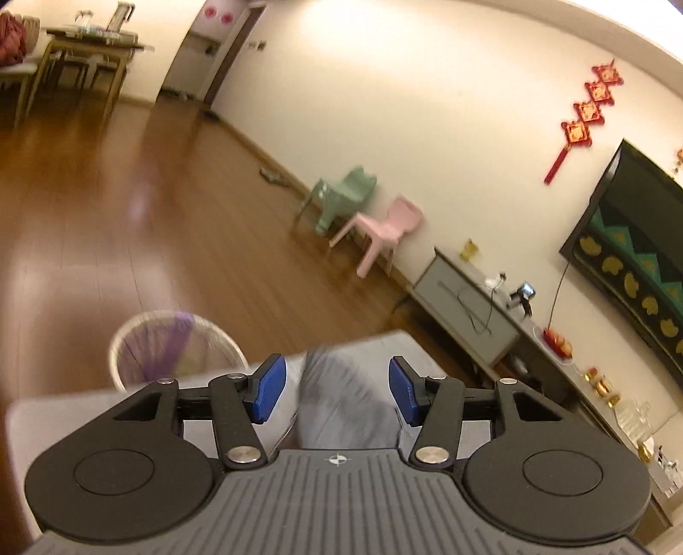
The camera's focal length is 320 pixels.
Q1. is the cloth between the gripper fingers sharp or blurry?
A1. blurry

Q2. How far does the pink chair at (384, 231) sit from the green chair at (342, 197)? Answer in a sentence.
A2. A string stretched from the green chair at (342, 197) to the pink chair at (384, 231) would measure 0.41m.

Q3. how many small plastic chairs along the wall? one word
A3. Two

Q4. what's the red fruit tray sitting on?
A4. the long grey cabinet

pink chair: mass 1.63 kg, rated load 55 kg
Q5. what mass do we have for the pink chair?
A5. The pink chair's mass is 1.63 kg.

